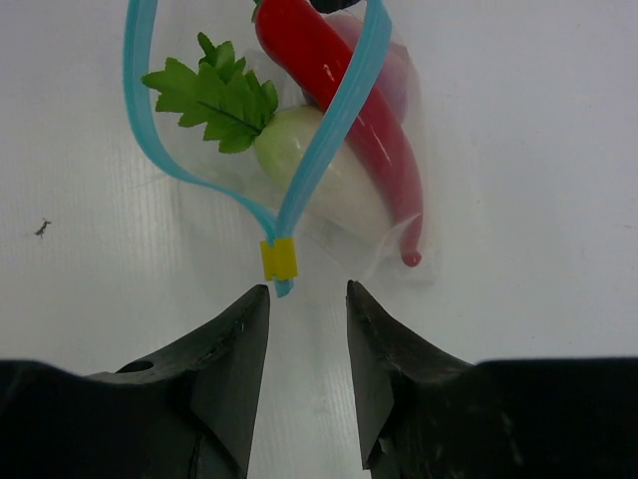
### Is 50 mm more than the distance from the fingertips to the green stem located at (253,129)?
No

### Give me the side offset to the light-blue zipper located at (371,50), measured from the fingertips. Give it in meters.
Right: 0.022 m

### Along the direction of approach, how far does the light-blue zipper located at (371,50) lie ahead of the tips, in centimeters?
4.8 cm

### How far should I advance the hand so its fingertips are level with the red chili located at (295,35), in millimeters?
107 mm

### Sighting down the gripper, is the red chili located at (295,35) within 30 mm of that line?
No

